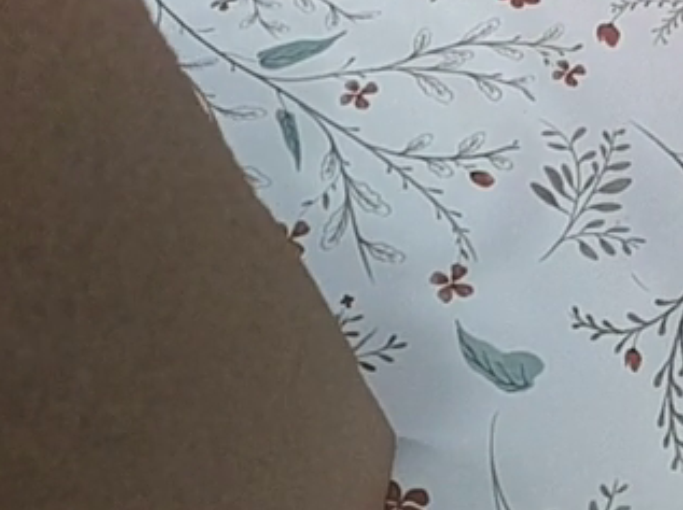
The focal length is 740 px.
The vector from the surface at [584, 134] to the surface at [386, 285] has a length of 85 mm.
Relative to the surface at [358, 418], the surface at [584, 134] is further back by 76 mm.
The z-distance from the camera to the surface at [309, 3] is 291 mm.
